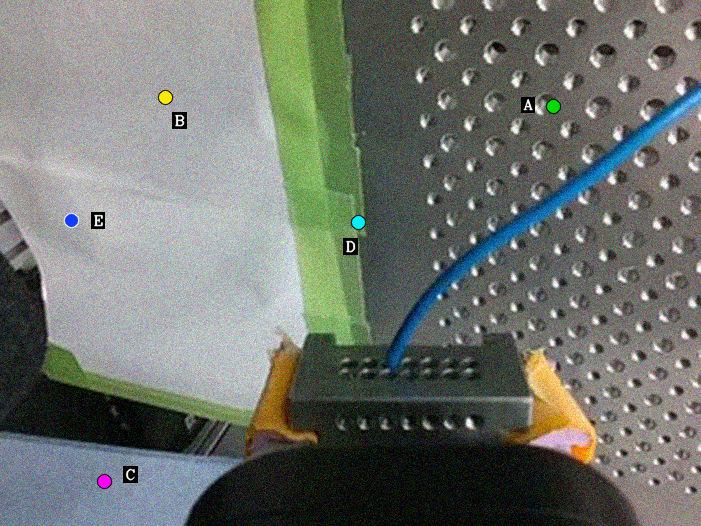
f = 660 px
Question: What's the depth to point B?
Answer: 35 centimeters.

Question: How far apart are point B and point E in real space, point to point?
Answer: 16 centimeters.

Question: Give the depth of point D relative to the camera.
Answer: 34 centimeters.

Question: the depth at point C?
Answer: 55 centimeters.

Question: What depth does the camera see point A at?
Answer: 26 centimeters.

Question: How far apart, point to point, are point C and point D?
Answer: 35 centimeters.

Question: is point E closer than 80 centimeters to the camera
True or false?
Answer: True.

